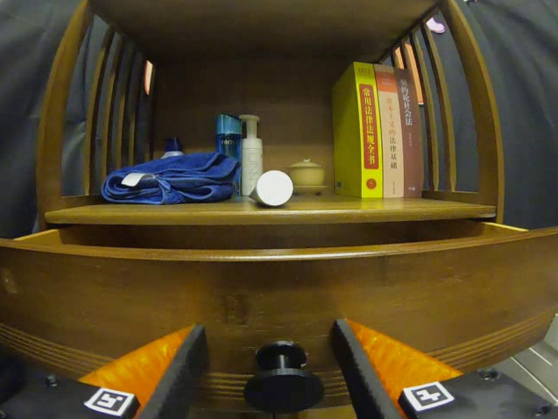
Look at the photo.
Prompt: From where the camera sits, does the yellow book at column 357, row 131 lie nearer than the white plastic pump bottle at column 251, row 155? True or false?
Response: True

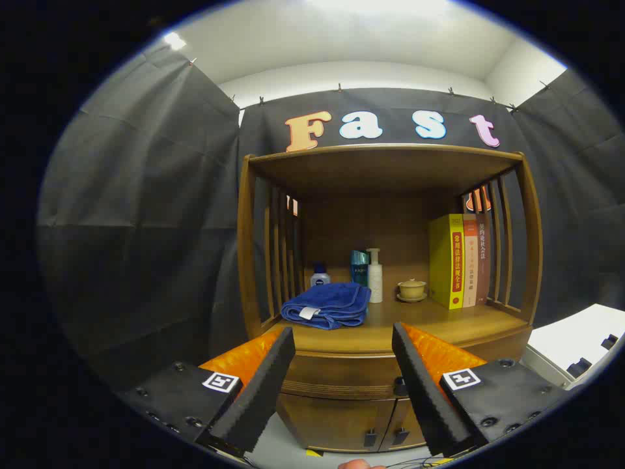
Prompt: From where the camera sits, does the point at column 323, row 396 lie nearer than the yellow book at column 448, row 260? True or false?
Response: True

